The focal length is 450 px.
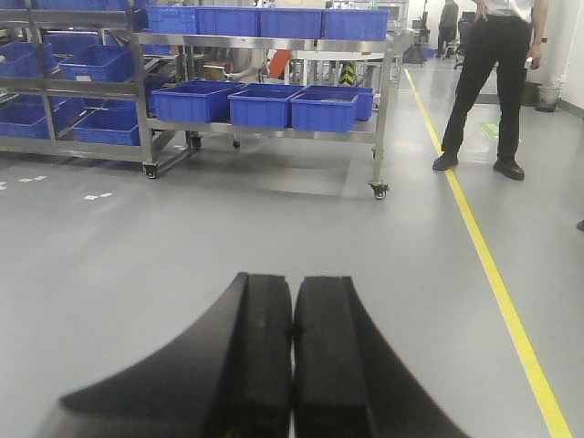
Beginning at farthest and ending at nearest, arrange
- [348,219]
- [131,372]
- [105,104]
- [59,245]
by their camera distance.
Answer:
[105,104] > [348,219] > [59,245] > [131,372]

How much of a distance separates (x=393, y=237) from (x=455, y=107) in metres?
1.35

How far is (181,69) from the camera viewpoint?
10.581ft

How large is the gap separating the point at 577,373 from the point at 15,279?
2017 mm

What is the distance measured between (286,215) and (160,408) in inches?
92.01

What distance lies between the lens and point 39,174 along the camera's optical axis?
2.91 metres

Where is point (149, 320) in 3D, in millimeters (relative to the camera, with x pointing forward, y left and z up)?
(1585, 457, -429)

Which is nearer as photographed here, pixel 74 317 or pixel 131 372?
pixel 131 372

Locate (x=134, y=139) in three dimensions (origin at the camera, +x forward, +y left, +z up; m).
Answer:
(2.851, 0.915, 0.374)

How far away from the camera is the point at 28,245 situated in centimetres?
205.7

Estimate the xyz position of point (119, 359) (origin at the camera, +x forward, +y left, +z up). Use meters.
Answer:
(1.408, 0.498, -0.502)

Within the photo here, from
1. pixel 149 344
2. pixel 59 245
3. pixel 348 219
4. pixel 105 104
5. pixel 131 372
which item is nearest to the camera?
pixel 131 372

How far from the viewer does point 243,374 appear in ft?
0.27

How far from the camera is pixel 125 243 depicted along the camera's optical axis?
2.10 meters

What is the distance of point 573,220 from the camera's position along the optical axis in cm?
240.0

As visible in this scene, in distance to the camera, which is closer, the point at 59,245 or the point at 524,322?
the point at 524,322

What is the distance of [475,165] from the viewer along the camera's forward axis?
10.569 ft

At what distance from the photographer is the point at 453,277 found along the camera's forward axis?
187.2 centimetres

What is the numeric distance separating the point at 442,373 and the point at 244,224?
1.22 m

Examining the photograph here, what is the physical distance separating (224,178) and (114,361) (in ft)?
5.39

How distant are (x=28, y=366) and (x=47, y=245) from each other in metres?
0.81

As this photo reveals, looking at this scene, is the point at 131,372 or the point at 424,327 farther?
the point at 424,327

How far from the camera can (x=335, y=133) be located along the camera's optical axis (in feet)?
8.13
